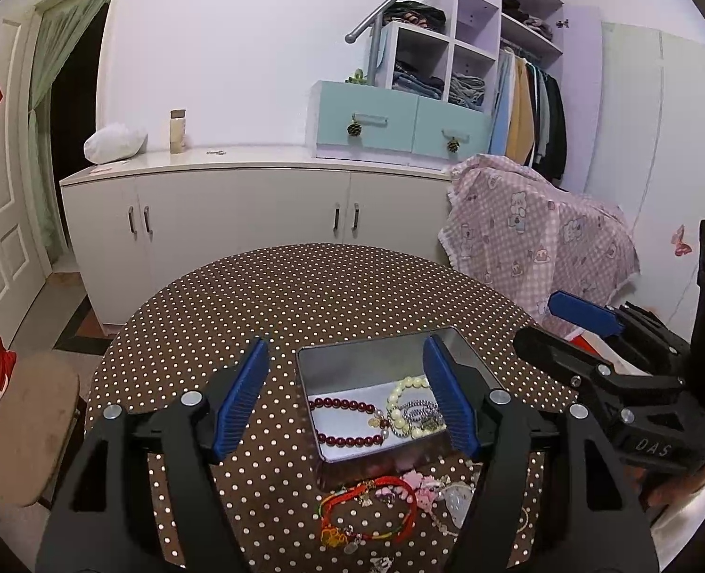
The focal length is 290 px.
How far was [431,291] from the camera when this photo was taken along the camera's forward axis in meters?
0.419

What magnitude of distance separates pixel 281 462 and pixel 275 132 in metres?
1.318

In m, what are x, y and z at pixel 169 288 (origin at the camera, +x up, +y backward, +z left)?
(-0.006, -0.342, 0.250)

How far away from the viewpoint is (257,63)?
3.153 ft

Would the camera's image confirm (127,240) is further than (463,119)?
No

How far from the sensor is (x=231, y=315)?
32.1 cm

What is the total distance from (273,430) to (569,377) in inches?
8.21

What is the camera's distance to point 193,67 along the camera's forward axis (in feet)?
2.904

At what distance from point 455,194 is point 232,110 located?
40.87 inches

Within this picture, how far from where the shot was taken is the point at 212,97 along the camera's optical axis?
0.996m

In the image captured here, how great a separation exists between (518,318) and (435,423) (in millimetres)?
235

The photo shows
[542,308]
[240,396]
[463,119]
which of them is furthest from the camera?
[463,119]

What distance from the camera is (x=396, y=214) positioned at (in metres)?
1.041

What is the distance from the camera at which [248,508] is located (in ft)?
0.490

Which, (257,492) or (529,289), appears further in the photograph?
(529,289)

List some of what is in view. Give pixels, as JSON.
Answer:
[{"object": "small charm", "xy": [377, 567]}, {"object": "silver chain", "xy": [417, 412]}]

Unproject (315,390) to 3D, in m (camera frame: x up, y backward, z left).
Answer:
(-0.092, -0.242, 0.032)

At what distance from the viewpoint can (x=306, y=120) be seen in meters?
1.164
